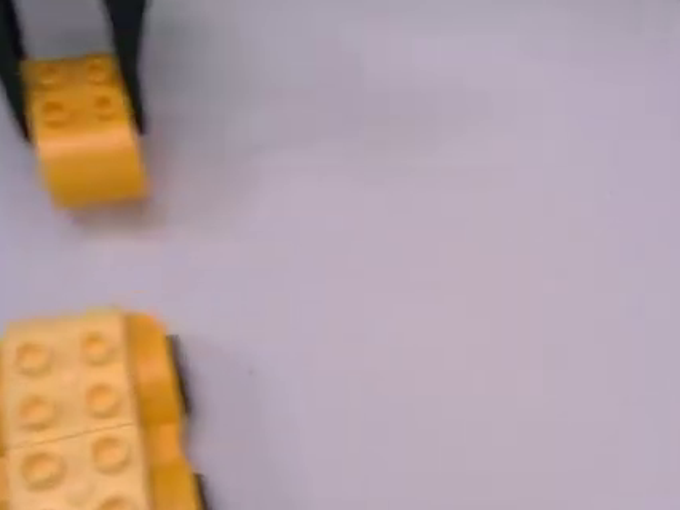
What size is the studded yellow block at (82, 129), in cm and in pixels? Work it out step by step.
Physical size ≈ 5.4 cm
Endpoints: (71, 60), (95, 203)
Size in the image = √((95 - 71)² + (203 - 60)²) = 145 px
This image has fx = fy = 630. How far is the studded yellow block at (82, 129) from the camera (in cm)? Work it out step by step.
Depth = focal length × physical size / size in the image = 630 × 5.4 / 145 = 23.5 cm
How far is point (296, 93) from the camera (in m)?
0.308
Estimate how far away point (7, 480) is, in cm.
16.3
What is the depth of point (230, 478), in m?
0.206
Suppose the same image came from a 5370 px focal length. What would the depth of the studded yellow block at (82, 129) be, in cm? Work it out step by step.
Depth = focal length × physical size / size in the image = 5370 × 5.4 / 145 = 200.0 cm
